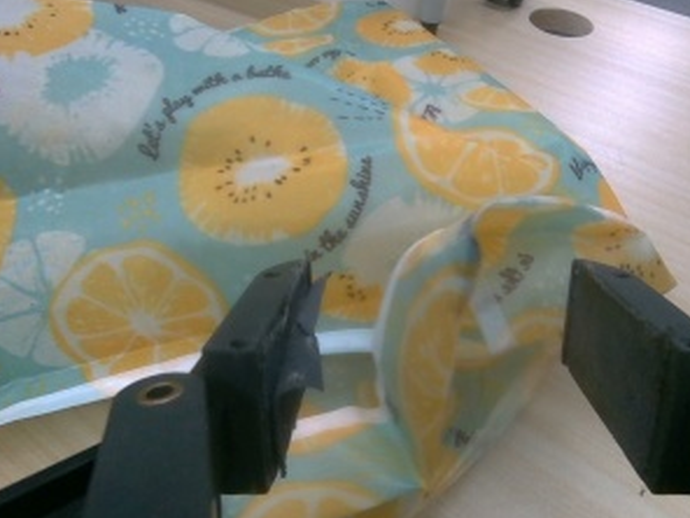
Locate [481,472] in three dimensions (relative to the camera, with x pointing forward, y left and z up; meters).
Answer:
(0.163, -0.045, -0.071)

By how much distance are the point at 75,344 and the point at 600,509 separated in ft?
0.587

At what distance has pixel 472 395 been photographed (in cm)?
14.9

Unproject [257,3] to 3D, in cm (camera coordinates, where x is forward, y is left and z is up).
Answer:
(37.4, 6.2, 18.5)

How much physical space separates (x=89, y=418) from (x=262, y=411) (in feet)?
0.435

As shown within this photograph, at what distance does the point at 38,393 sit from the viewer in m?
0.172

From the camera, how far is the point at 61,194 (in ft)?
0.614

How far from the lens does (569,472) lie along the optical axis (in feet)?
0.526

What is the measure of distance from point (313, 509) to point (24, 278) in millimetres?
121

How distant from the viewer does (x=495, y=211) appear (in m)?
0.126

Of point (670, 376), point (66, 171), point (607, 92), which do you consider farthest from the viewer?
point (607, 92)

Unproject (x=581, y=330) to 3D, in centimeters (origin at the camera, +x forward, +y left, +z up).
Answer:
(9.2, -4.5, -1.3)

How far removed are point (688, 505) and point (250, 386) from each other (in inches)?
6.25

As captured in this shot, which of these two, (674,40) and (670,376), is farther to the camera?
(674,40)

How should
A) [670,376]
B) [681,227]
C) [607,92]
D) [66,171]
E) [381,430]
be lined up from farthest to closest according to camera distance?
1. [607,92]
2. [681,227]
3. [66,171]
4. [381,430]
5. [670,376]

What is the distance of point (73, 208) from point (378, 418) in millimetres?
127

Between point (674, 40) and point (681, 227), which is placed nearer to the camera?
point (681, 227)

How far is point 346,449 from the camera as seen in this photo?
0.156 m

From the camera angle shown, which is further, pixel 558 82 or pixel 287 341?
pixel 558 82

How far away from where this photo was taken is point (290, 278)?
3.71 inches

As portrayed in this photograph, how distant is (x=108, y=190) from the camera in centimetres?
18.7

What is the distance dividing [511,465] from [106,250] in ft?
0.503

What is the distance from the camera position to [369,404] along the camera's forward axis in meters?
0.165
